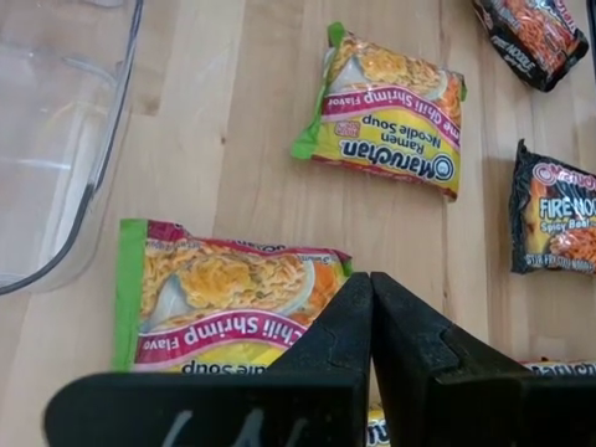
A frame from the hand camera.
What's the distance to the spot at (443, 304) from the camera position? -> It's 31.9cm away.
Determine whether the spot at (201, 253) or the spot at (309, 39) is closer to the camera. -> The spot at (201, 253) is the nearer one.
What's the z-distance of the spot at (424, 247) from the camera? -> I'd estimate 32.5cm.
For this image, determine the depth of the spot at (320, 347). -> That's 6.6cm.
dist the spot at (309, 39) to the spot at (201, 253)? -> 20.6cm
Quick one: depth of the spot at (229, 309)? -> About 23.3cm from the camera.
